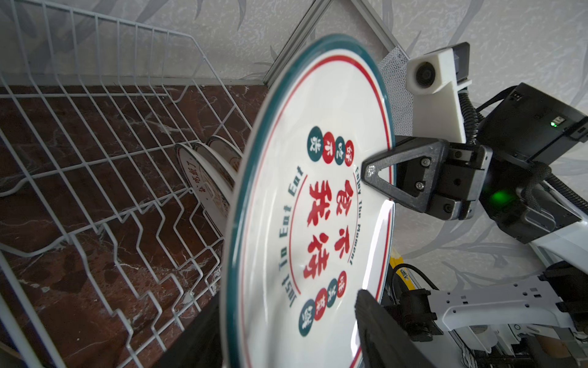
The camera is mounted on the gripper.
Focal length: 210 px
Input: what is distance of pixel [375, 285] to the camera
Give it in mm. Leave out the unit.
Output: 214
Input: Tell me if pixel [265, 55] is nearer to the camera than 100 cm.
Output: Yes.
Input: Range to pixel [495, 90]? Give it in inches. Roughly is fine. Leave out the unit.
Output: 21
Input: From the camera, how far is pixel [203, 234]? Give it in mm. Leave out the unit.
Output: 361
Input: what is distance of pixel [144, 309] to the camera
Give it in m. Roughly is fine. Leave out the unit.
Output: 0.27
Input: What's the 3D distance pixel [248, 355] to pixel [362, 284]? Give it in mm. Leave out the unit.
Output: 155
